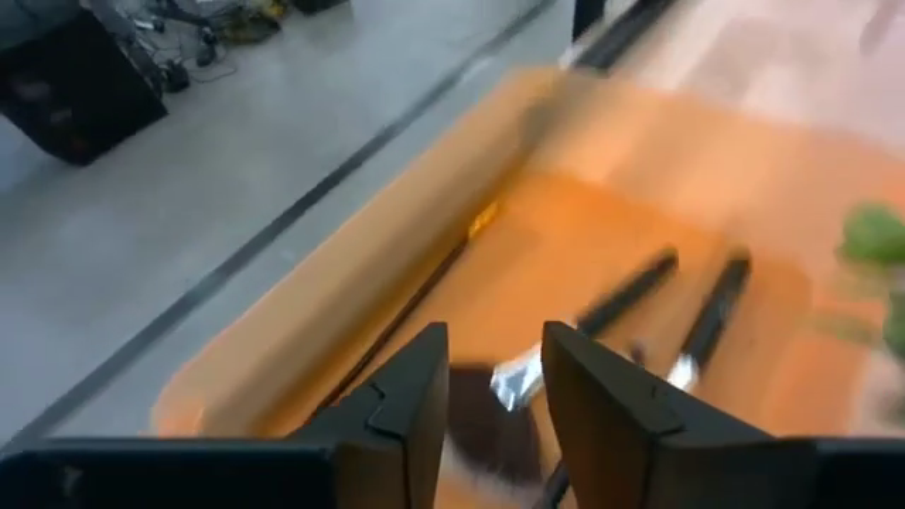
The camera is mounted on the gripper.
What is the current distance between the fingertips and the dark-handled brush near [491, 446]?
9.4 centimeters

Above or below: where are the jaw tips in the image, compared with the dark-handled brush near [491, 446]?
above

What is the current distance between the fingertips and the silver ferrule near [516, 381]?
10.1 centimeters

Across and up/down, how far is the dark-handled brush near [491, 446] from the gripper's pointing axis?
0.4 centimeters right; 7.9 centimeters down

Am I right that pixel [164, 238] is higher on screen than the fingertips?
yes

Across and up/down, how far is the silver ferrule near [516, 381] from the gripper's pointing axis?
1.6 centimeters right; 6.5 centimeters down

